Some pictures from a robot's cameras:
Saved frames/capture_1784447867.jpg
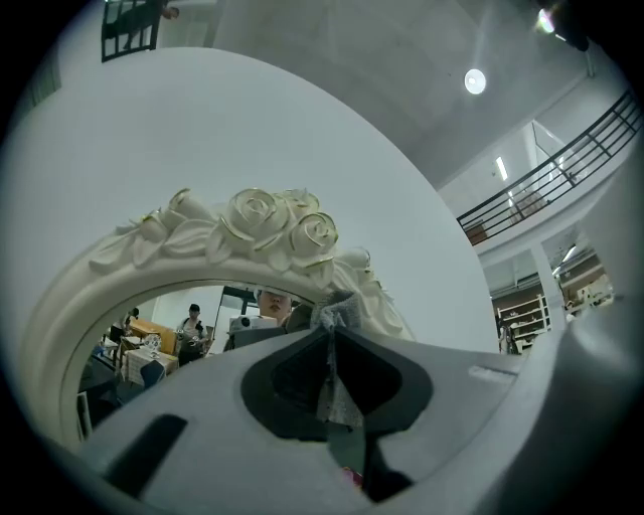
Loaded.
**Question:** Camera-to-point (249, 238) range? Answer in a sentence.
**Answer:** The depth is 0.109 m.

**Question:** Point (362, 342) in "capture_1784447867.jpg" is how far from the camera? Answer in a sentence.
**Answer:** I'd estimate 0.081 m.

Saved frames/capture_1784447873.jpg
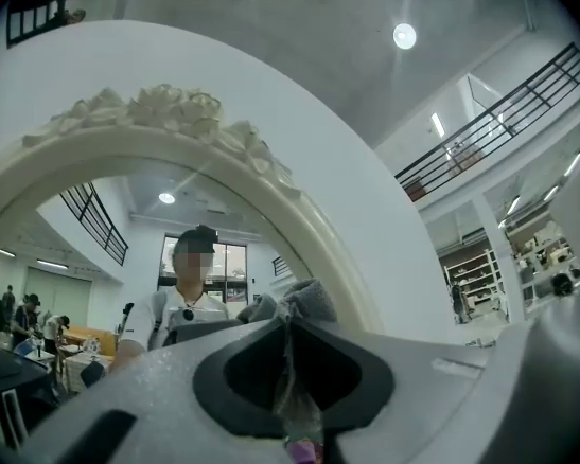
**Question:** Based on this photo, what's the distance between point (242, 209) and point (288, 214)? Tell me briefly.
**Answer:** roughly 0.056 m

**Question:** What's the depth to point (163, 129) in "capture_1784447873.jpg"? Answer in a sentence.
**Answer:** The depth is 0.115 m.

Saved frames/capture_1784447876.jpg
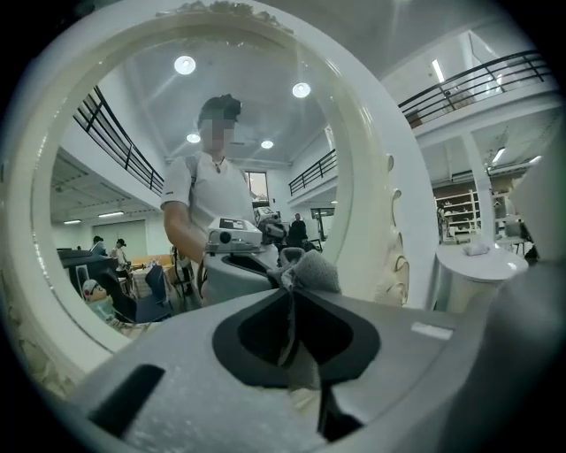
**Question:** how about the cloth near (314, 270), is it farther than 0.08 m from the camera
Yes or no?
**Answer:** Yes.

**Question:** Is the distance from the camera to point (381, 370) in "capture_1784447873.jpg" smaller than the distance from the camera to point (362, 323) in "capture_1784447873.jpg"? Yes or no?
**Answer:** Yes.

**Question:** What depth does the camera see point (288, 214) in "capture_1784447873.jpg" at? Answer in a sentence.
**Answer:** That's 0.165 m.

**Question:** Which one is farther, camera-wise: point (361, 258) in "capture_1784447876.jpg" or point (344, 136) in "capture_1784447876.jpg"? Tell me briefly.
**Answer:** Point (344, 136) in "capture_1784447876.jpg", I'd say.

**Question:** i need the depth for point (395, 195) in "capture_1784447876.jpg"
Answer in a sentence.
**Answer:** The depth is 0.183 m.

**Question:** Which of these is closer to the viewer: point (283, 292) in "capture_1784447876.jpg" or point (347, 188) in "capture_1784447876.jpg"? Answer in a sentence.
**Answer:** Point (283, 292) in "capture_1784447876.jpg" sits closer.

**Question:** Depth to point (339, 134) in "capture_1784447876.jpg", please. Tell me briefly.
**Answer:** Maybe 0.192 m.

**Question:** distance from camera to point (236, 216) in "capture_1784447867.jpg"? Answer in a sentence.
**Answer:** I'd say 0.105 m.

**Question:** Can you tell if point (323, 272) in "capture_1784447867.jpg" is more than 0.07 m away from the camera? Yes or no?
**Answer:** Yes.

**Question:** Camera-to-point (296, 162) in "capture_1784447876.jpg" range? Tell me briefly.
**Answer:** About 6.080 m.

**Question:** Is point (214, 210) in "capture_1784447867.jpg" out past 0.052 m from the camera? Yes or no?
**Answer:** Yes.

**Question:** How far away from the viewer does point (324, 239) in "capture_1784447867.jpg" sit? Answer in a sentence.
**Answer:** The camera is 0.129 m from point (324, 239) in "capture_1784447867.jpg".

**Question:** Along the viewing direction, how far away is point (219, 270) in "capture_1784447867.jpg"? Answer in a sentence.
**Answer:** I'd say 0.104 m.

